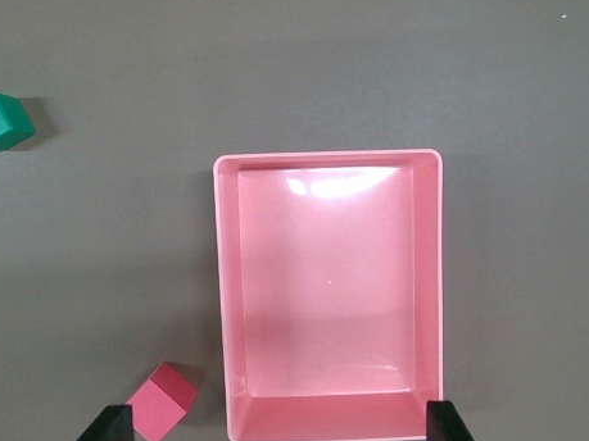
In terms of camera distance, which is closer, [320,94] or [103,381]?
[320,94]

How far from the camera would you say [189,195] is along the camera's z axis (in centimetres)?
62.8

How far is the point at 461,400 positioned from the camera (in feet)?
2.089

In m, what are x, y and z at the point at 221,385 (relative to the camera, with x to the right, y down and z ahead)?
(-0.095, 0.216, 0.648)

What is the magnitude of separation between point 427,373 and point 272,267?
22.8 cm

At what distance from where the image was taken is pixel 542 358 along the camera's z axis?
24.70 inches

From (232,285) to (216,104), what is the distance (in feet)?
0.729

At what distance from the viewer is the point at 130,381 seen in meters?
0.652

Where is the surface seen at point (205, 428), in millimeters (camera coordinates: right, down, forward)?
(-117, 276, 654)

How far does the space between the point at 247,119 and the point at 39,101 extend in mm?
258

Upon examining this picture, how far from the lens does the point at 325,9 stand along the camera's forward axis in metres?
0.601

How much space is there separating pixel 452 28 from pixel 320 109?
0.187 metres

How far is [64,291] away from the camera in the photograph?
0.645m

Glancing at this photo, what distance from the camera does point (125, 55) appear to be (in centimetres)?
61.5

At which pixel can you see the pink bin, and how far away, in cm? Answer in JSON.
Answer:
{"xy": [227, 294], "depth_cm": 55.5}

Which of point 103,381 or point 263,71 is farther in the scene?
point 103,381

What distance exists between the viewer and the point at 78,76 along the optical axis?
620 millimetres

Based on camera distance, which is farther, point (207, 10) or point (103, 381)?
point (103, 381)
